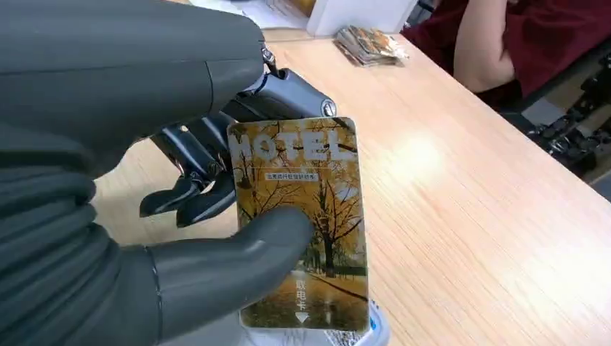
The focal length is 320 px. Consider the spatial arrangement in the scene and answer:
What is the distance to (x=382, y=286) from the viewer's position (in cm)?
18.4

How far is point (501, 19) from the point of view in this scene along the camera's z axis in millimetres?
553

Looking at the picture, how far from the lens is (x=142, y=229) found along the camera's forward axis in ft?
0.542

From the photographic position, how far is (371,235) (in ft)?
0.683

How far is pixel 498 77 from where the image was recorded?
1.897 feet

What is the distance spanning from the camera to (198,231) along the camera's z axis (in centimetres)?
17.6

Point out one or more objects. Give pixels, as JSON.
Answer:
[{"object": "card", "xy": [332, 209]}]
